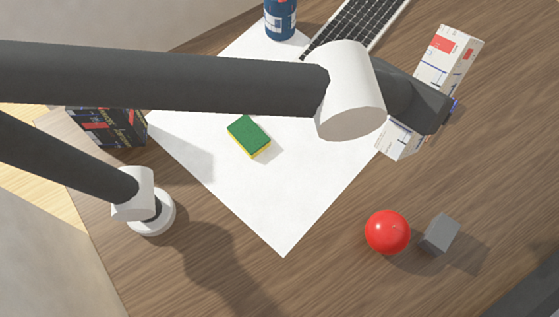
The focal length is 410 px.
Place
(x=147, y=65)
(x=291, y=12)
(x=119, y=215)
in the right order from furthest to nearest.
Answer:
(x=291, y=12) → (x=119, y=215) → (x=147, y=65)

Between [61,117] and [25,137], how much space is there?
18.82 inches

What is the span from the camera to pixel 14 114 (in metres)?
1.701

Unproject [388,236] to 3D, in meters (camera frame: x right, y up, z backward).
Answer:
(0.196, -0.139, -0.732)

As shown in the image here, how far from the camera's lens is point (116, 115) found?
0.755m

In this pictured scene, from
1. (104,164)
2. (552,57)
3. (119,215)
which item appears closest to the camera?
(104,164)

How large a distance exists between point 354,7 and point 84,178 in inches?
29.89

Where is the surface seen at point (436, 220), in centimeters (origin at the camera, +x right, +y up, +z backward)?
(29.6, -11.6, -77.0)

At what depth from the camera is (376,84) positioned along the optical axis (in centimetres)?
39.8

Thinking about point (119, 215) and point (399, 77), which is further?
point (119, 215)

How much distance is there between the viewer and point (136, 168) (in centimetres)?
69.4

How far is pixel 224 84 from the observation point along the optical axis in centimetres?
36.7

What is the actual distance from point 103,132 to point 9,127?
359mm

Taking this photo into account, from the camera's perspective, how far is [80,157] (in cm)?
56.0

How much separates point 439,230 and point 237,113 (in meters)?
0.528

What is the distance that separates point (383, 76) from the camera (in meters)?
0.437

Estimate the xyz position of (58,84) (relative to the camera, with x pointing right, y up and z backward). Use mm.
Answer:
(-186, 62, -343)

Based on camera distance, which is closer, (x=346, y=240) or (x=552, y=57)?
(x=346, y=240)

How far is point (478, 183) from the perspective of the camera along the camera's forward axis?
85.2 centimetres

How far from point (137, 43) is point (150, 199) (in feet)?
2.277

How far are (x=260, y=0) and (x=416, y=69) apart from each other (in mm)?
969

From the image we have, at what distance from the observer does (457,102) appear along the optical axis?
0.911m
